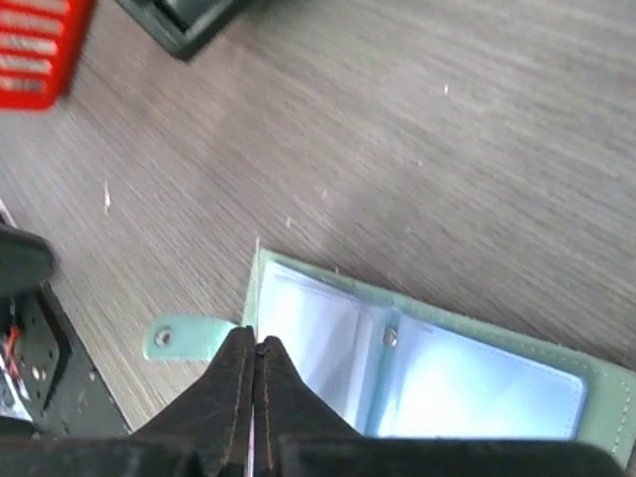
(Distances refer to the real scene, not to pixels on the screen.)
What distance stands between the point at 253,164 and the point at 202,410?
189 millimetres

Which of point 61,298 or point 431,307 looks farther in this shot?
point 61,298

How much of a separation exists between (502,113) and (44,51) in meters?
0.314

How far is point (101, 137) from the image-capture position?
1.207 feet

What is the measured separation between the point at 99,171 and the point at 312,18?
194 mm

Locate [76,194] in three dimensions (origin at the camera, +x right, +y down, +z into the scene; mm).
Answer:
(-170, -31, 392)

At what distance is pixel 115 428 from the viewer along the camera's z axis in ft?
1.124

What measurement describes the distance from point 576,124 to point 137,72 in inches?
10.06

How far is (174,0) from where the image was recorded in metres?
0.239

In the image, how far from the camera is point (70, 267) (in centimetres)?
39.4

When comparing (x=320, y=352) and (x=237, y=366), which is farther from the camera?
(x=320, y=352)

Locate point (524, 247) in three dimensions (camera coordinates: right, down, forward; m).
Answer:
(0.063, 0.003, 0.180)

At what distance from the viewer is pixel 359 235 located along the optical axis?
8.79 inches

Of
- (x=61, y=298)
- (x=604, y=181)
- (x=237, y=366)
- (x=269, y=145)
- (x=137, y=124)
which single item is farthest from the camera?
(x=61, y=298)

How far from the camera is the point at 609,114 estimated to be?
167 mm

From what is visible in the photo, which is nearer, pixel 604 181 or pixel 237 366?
pixel 237 366

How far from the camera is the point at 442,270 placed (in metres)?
0.198

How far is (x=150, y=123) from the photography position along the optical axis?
0.327 m

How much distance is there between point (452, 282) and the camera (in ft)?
0.642

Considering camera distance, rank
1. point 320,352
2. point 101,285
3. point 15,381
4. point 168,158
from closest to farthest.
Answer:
point 320,352
point 168,158
point 101,285
point 15,381

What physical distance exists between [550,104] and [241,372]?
0.126 meters

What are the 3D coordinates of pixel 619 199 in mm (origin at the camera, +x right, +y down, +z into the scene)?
(82, -10, 164)

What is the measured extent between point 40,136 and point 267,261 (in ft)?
0.944
